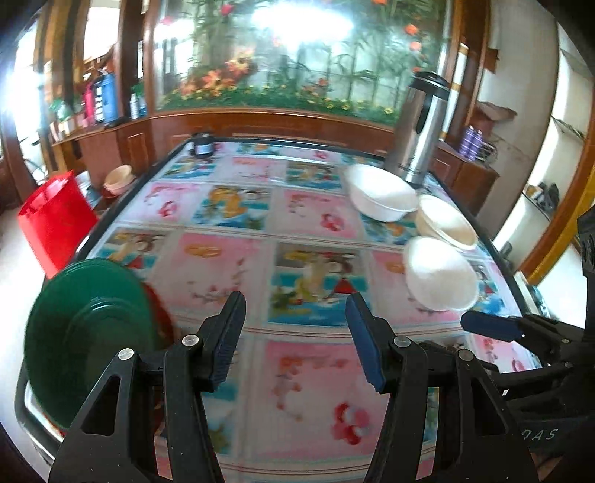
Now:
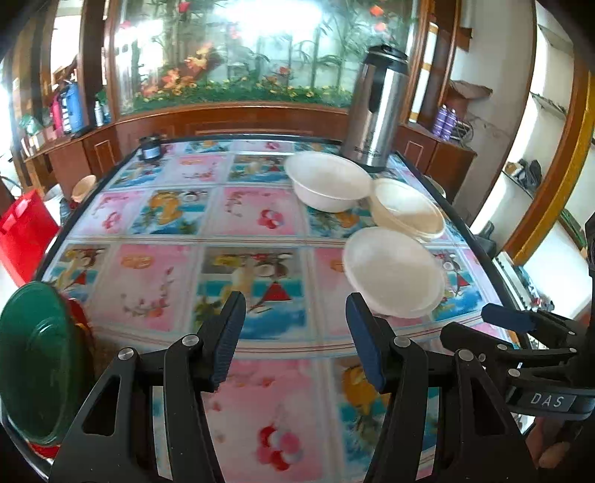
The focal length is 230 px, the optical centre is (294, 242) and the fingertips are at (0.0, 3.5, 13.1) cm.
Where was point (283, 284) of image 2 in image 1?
[349, 280]
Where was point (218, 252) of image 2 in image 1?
[289, 247]
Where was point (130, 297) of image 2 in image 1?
[199, 283]
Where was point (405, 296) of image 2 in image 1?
[452, 296]
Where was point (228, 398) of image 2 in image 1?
[306, 379]
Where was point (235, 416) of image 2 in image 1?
[313, 395]
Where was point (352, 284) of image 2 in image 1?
[408, 284]
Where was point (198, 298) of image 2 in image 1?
[273, 288]
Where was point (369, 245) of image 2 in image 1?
[420, 251]
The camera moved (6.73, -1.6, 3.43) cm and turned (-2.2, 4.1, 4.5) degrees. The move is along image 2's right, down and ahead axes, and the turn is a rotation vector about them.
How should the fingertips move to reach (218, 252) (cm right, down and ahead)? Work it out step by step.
In image 1: (289, 247)
Lens distortion: small
Without the rotation = (289, 247) rotated by (2.2, -4.1, -4.5) degrees = (273, 239)
Shift in x = 273 − 218 = 55 px
Pixels from centre = 273 − 294 = -21 px
Depth = (focal length × move right − pixels from centre × move ahead) / shift = (230 × 6.73 − (-21) × 3.43) / 55 = (1547.9 − (-72.03)) / 55 = 1619.93 / 55 = 29.5 cm
Right of the camera ≈ -10.1 cm
Down from the camera ≈ 1.2 cm
Offset = (right, down, depth) − fingertips = (-10.1, 1.2, 29.5) − (0.0, 3.5, 13.1) = (-10.1, -2.3, 16.4) cm
Between the fingers? no
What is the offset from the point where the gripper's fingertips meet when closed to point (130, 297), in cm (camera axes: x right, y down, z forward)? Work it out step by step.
In image 1: (199, 283)
Lens distortion: too large to triangulate
Depth ≈ 22.0 cm
Right of the camera ≈ -19.9 cm
Down from the camera ≈ 6.6 cm
Offset = (right, down, depth) − fingertips = (-19.9, 6.6, 22.0) − (0.0, 3.5, 13.1) = (-19.9, 3.1, 8.9) cm
Between the fingers? no
